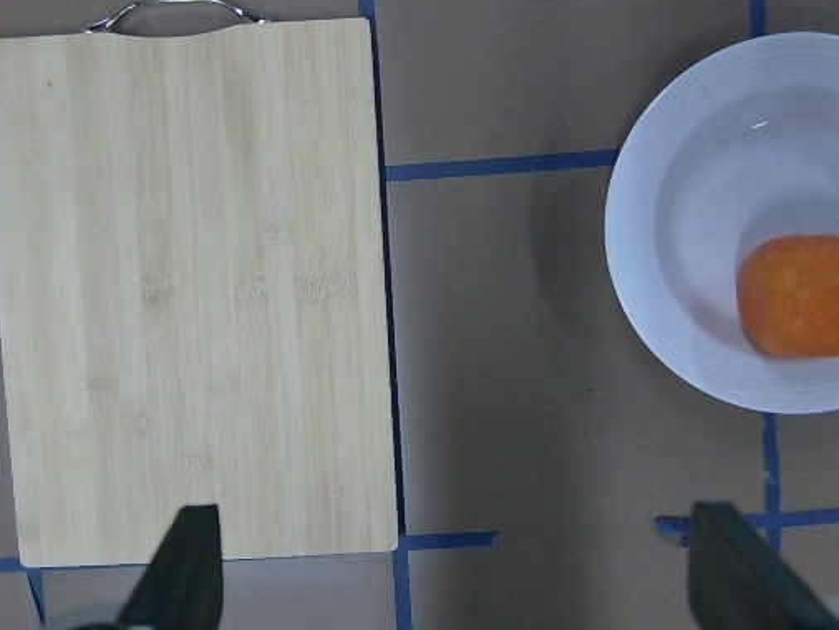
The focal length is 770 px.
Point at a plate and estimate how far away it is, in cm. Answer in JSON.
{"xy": [785, 136], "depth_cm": 46.7}
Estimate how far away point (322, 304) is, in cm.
47.9
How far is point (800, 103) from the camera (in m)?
0.456
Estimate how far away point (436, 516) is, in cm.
49.5
